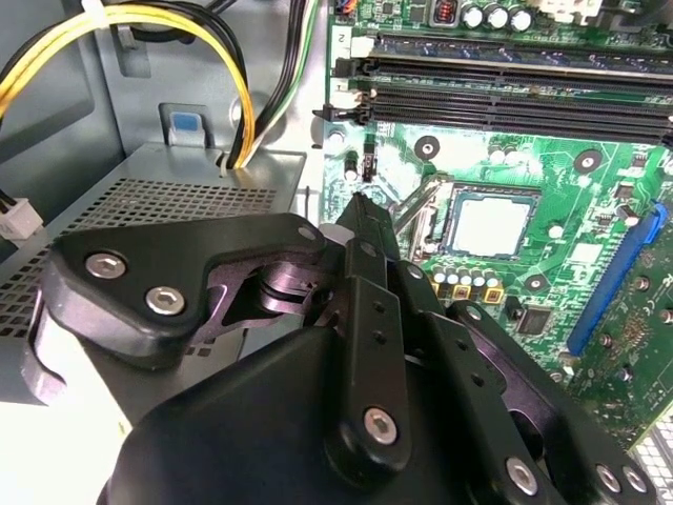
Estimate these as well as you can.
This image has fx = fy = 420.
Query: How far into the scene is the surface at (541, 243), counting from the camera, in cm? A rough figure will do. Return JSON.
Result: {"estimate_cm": 22}
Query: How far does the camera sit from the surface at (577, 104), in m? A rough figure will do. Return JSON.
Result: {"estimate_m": 0.18}
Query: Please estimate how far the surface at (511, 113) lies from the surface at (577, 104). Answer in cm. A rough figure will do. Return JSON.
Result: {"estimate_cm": 3}
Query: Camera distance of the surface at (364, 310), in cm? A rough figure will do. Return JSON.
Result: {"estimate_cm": 9}
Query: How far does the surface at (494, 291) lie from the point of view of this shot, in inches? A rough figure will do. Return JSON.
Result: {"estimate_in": 9}
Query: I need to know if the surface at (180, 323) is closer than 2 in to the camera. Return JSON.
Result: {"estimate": false}
